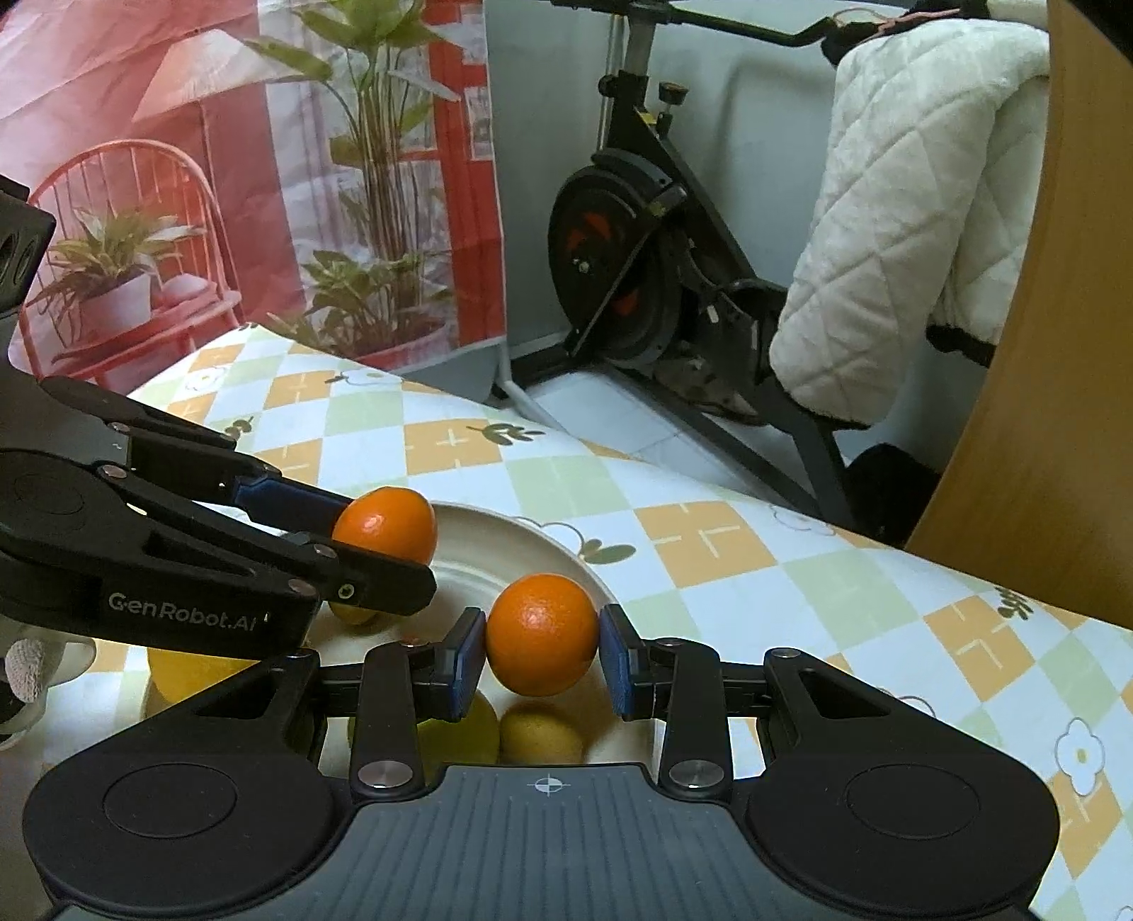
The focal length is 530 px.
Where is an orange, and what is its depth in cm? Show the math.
Position in the image: (540, 637)
Endpoints: (541, 574), (541, 696)
Size in pixels = 696 - 574 = 122 px
Real size: about 3.4 cm
Distance = focal length * real size / size in pixels = 530 * 3.4 / 122 = 14.8 cm
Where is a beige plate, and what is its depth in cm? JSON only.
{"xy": [486, 551], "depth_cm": 22.4}
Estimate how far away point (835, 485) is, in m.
0.793
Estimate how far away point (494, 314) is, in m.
1.028
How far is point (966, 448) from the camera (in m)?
0.306
